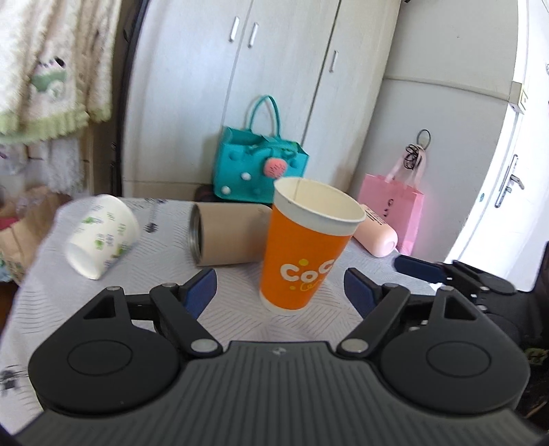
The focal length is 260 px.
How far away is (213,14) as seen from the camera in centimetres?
64.5

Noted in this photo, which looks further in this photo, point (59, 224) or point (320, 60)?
point (320, 60)

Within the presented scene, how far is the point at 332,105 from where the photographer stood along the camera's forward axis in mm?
1002

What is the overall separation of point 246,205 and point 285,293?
0.392 ft

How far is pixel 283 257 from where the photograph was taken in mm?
230

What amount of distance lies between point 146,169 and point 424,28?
131.8cm

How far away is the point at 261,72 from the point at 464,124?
2.471 feet

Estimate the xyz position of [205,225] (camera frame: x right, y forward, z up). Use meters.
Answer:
(-0.076, 0.262, -0.013)

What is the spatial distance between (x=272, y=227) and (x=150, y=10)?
2.745 ft

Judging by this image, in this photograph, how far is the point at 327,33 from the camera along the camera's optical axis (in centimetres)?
82.6

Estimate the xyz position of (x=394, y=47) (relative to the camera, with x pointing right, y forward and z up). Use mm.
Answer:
(576, 964, 808)

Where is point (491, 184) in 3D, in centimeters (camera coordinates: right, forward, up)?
(72.6, 63.5, 9.5)

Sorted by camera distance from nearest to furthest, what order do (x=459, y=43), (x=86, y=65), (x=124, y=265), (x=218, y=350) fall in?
(x=218, y=350)
(x=124, y=265)
(x=86, y=65)
(x=459, y=43)

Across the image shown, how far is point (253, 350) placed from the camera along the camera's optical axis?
5.8cm

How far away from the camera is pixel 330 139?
108.5 centimetres

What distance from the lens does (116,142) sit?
2.711 ft

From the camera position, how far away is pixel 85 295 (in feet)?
0.649

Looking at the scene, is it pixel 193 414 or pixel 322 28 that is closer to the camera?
pixel 193 414

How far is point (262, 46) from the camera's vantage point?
2.522 feet

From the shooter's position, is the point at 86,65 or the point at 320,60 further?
the point at 320,60

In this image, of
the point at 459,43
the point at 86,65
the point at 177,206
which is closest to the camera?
the point at 177,206

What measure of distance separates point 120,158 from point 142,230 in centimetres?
65.7

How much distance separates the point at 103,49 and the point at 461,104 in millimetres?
1203
